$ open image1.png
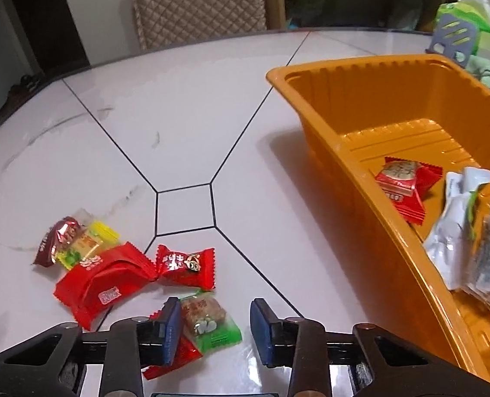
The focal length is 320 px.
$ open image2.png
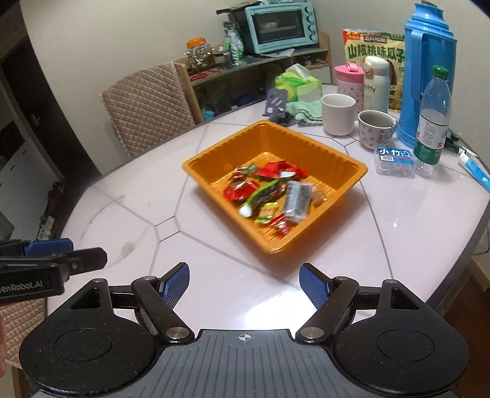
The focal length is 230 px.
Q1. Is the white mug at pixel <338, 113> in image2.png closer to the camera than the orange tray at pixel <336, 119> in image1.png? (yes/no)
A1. no

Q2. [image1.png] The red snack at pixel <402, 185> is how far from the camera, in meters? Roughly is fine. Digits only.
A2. 0.20

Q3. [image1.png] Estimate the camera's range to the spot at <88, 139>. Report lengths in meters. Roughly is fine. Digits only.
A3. 0.33

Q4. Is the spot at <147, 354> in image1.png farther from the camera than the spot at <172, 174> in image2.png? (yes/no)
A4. no

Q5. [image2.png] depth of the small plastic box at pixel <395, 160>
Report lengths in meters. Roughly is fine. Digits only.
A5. 0.37

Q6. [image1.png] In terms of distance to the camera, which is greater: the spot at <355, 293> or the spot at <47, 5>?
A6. spot at <47, 5>

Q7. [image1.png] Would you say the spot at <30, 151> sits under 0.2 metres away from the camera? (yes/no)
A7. no

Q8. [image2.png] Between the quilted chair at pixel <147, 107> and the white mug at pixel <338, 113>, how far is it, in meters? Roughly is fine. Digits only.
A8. 1.01

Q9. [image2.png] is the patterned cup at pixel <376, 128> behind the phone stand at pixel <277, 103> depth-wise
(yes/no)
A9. no

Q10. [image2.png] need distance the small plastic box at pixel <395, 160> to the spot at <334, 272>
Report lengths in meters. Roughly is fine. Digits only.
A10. 0.26

